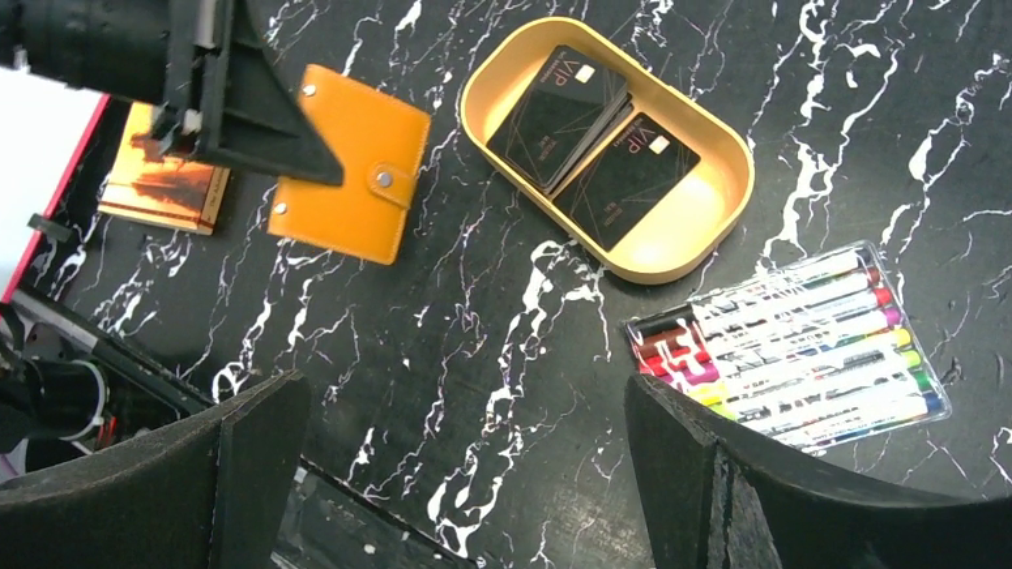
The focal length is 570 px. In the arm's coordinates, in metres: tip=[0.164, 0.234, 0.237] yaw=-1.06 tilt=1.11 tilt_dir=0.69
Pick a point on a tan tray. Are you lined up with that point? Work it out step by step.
Tan tray: at (682, 229)
Going straight down, the gripper lands at: (592, 414)
Gap right in the image ≈ 0.062 m
Gap up in the image ≈ 0.112 m
Image right, in the arm's axes = (cos(yaw), sin(yaw)) = (cos(-1.06), sin(-1.06)) = (0.489, -0.872)
Image up, in the arm's axes = (-sin(yaw), cos(yaw)) = (0.872, 0.489)
Move = gap right × image right + gap up × image up = 0.062 × (0.489, -0.872) + 0.112 × (0.872, 0.489) = (0.128, 0.001) m
Target = tip + move = (0.164, 0.234) + (0.128, 0.001) = (0.292, 0.235) m
Distance to move = √(0.128² + 0.001²) = 0.128 m
Lined up (within 0.02 m)? 0.128 ≥ 0.02, so no
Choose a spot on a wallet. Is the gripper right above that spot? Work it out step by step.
Wallet: at (347, 218)
Going straight down, the gripper lands at: (592, 414)
Gap right in the image ≈ -0.137 m
Gap up in the image ≈ 0.120 m
Image right, in the arm's axes = (cos(yaw), sin(yaw)) = (cos(-1.06), sin(-1.06)) = (0.489, -0.872)
Image up, in the arm's axes = (-sin(yaw), cos(yaw)) = (0.872, 0.489)
Move = gap right × image right + gap up × image up = -0.137 × (0.489, -0.872) + 0.120 × (0.872, 0.489) = (0.038, 0.178) m
Target = tip + move = (0.164, 0.234) + (0.038, 0.178) = (0.202, 0.412) m
Distance to move = √(0.038² + 0.178²) = 0.182 m
Lined up (within 0.02 m)? 0.182 ≥ 0.02, so no
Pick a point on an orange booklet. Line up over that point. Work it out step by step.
Orange booklet: at (163, 189)
Going straight down, the gripper lands at: (592, 414)
Gap right in the image ≈ -0.343 m
Gap up in the image ≈ 0.189 m
Image right, in the arm's axes = (cos(yaw), sin(yaw)) = (cos(-1.06), sin(-1.06)) = (0.489, -0.872)
Image up, in the arm's axes = (-sin(yaw), cos(yaw)) = (0.872, 0.489)
Move = gap right × image right + gap up × image up = -0.343 × (0.489, -0.872) + 0.189 × (0.872, 0.489) = (-0.003, 0.392) m
Target = tip + move = (0.164, 0.234) + (-0.003, 0.392) = (0.161, 0.626) m
Distance to move = √((-0.003)² + 0.392²) = 0.392 m
Lined up to begin with (within 0.02 m)? 0.392 ≥ 0.02, so no
